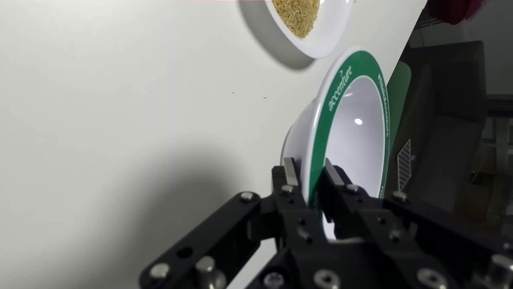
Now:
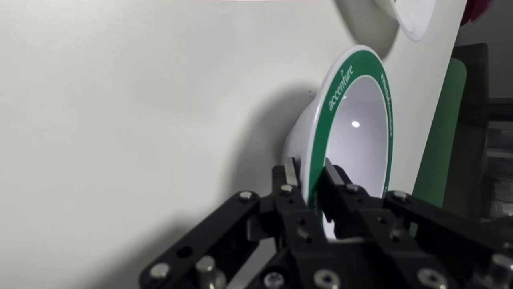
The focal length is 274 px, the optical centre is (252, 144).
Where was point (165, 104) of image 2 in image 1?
[133, 99]
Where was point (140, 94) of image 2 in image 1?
[120, 95]
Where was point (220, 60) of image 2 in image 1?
[165, 76]
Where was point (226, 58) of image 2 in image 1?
[169, 75]
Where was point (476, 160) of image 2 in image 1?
[467, 154]
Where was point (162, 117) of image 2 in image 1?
[131, 106]
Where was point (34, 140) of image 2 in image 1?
[73, 114]
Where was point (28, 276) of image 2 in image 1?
[70, 170]
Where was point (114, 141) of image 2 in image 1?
[107, 116]
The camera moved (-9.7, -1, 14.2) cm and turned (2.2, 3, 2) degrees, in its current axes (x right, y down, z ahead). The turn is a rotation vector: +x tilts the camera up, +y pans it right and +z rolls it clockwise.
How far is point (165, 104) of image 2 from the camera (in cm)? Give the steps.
In image 1: (133, 99)
Lens distortion: small
Corrected for the turn = (133, 99) rotated by (-2.2, -3, -2) degrees = (115, 113)
Disparity in x = 115 - 165 = -50 px
Pixels from centre = 115 - 252 = -137 px
Depth = (focal length * move right - pixels from centre * move ahead) / disparity = (274 * (-9.7) - (-137) * 14.2) / (-50) = (-2657.8 - (-1945.4)) / (-50) = -712.4 / (-50) = 14.2 cm
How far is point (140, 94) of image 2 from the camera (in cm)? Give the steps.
In image 1: (120, 95)
Lens distortion: small
Corrected for the turn = (120, 95) rotated by (-2.2, -3, -2) degrees = (101, 110)
Disparity in x = 101 - 140 = -39 px
Pixels from centre = 101 - 252 = -151 px
Depth = (focal length * move right - pixels from centre * move ahead) / disparity = (274 * (-9.7) - (-151) * 14.2) / (-39) = (-2657.8 - (-2144.2)) / (-39) = -513.6 / (-39) = 13.2 cm
